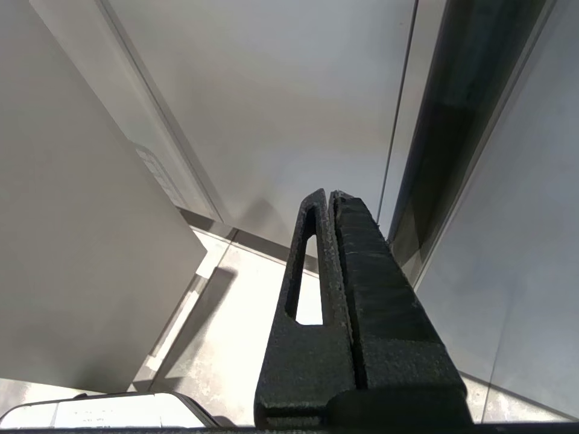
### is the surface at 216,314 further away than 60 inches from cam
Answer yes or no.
No.

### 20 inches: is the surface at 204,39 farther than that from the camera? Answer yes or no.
No.

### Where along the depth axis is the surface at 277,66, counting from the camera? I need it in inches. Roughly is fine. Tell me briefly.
Roughly 14 inches.

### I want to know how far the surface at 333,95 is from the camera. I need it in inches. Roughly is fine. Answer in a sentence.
Its depth is about 14 inches.

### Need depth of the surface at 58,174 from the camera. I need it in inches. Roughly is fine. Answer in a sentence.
Its depth is about 16 inches.

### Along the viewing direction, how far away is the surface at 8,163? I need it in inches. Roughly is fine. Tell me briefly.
14 inches or so.

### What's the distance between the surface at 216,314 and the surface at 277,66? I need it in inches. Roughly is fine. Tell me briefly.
Around 22 inches.

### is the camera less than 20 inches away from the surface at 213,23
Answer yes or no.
Yes.

